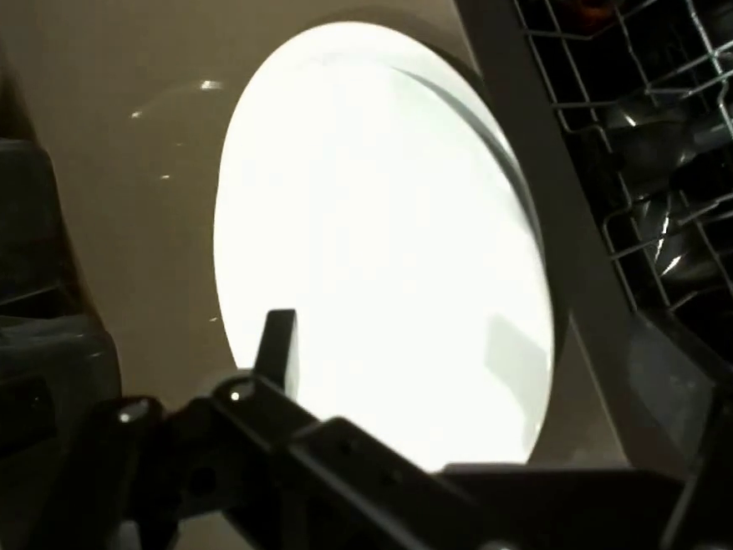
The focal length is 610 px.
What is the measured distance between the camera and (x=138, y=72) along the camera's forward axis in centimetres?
40.9

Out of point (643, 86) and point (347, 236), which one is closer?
point (347, 236)

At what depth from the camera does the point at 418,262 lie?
239 mm

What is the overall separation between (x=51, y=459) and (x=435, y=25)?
524mm

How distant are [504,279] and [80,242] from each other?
1.552 feet

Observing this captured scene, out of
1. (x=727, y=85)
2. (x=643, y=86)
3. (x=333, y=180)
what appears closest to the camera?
(x=333, y=180)

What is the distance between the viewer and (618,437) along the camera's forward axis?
21.4cm

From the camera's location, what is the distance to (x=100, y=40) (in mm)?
439

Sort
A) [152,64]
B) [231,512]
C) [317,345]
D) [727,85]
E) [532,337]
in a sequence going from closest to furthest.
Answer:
[231,512] → [532,337] → [317,345] → [152,64] → [727,85]

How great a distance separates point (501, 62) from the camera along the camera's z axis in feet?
0.760

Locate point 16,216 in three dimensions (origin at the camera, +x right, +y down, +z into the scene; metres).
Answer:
(-0.331, -0.056, 0.572)

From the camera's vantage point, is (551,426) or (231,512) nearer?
(231,512)

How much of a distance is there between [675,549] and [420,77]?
179 mm

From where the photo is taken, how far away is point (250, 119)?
0.979 feet

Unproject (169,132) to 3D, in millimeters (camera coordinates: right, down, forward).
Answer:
(-128, -92, 394)

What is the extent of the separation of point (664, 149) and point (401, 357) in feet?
0.950

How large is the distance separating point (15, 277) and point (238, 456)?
22.70 inches

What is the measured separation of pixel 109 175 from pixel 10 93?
0.745ft

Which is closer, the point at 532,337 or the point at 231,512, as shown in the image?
the point at 231,512

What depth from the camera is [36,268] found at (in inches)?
23.57

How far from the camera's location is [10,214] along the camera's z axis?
1.866 ft

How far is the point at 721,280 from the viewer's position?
1.582 feet

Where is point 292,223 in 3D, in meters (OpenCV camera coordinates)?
(-0.035, -0.024, 0.290)
